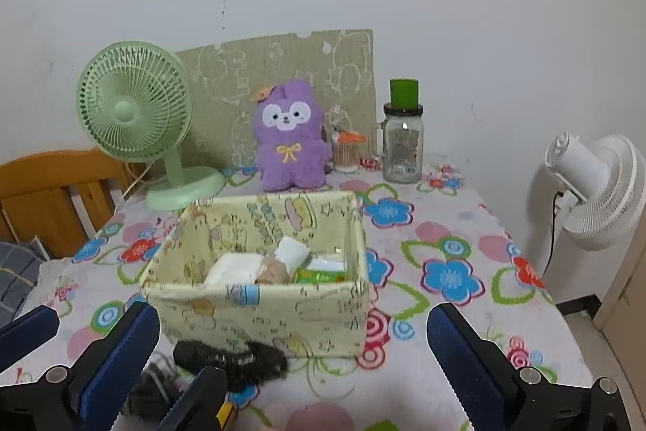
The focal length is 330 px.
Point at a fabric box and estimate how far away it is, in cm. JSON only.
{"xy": [301, 319], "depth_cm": 25.6}
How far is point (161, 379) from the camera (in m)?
0.252
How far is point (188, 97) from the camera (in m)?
0.485
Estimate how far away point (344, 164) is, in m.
0.646
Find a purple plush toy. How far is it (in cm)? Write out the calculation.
Position in the image: (293, 155)
Endpoints: (255, 138), (321, 132)
Apparent size = √((321 − 255)² + (138 − 132)²) = 66 px
Actual size ≈ 12.6 cm
Depth = focal length × actual size ÷ apparent size = 330 × 12.6 ÷ 66 = 63.0 cm
